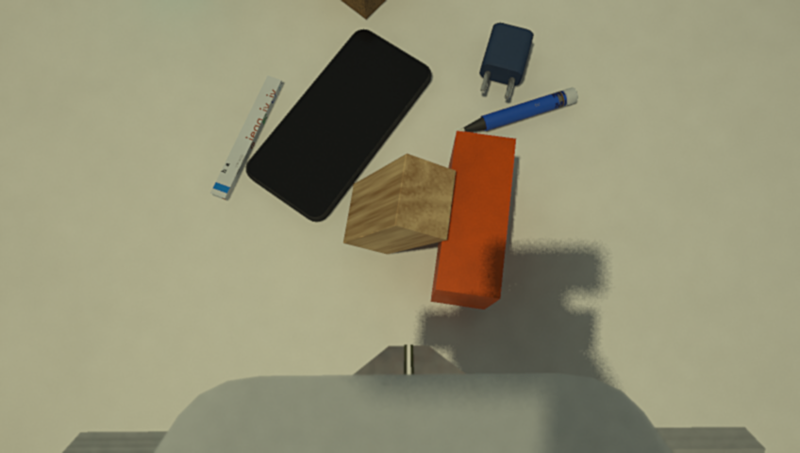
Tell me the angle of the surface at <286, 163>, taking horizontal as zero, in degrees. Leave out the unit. 0
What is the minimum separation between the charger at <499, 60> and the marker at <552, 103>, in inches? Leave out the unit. 0.2
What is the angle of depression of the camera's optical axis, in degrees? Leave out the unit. 75
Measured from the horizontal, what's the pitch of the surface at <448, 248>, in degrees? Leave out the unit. 0
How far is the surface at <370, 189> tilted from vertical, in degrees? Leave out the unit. 29
